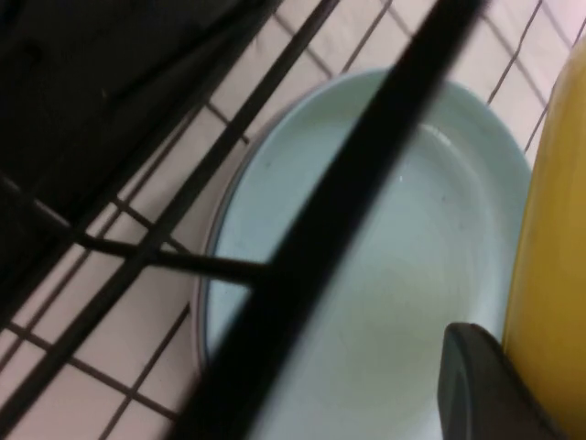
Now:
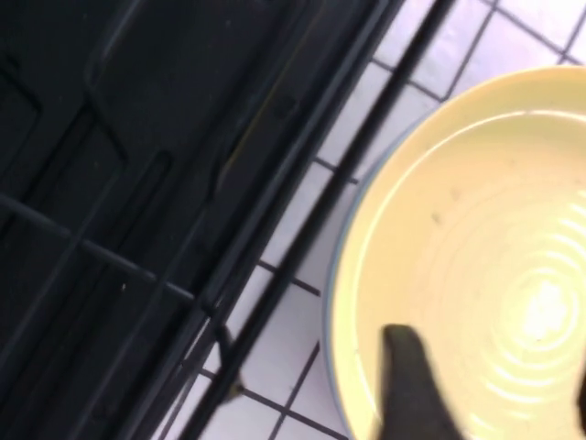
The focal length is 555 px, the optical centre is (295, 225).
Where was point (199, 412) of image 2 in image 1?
[23, 388]
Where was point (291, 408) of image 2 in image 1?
[139, 390]
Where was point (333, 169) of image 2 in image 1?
[227, 123]
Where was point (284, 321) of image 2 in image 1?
[147, 285]
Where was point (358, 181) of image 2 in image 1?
[250, 141]
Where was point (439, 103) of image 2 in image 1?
[333, 82]
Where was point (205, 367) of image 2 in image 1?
[40, 331]
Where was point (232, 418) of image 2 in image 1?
[65, 399]
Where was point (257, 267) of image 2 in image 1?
[125, 216]
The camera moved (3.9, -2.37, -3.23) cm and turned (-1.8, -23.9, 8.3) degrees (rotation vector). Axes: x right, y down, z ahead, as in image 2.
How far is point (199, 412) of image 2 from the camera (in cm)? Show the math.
Same point in image 1: (23, 388)
Lens distortion: small
Corrected for the turn = (23, 388) rotated by (1.8, 23.9, -8.3) degrees = (296, 373)
Shift in x = 296 - 199 = 97 px
Pixels from centre = 296 - 295 = 1 px
Depth = (focal length · move right - pixels from centre · move ahead) / shift = (555 · 3.9 - 1 · (-3.23)) / 97 = (2164.5 - (-3.23)) / 97 = 2167.73 / 97 = 22.3 cm
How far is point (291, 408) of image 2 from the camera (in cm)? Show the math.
Same point in image 1: (139, 390)
Lens distortion: small
Corrected for the turn = (139, 390) rotated by (1.8, 23.9, -8.3) degrees = (398, 372)
Shift in x = 398 - 291 = 107 px
Pixels from centre = 398 - 295 = 103 px
Depth = (focal length · move right - pixels from centre · move ahead) / shift = (555 · 3.9 - 103 · (-3.23)) / 107 = (2164.5 - (-332.69)) / 107 = 2497.19 / 107 = 23.3 cm
